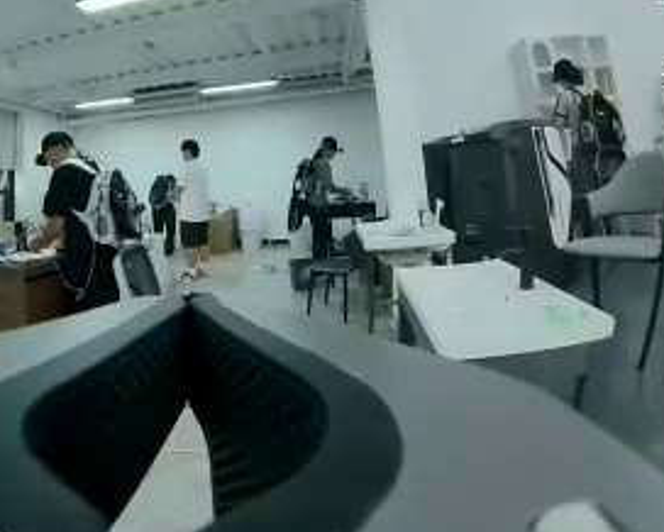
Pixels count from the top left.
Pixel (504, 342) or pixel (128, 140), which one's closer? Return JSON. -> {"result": "pixel (504, 342)"}
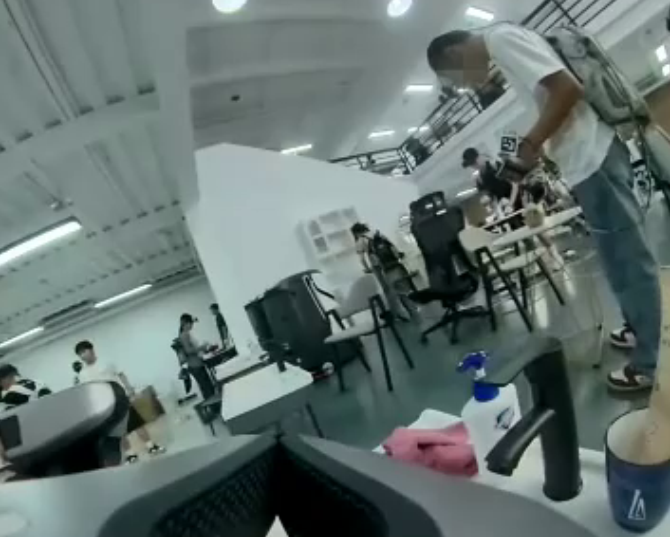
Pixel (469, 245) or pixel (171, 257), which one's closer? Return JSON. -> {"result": "pixel (469, 245)"}
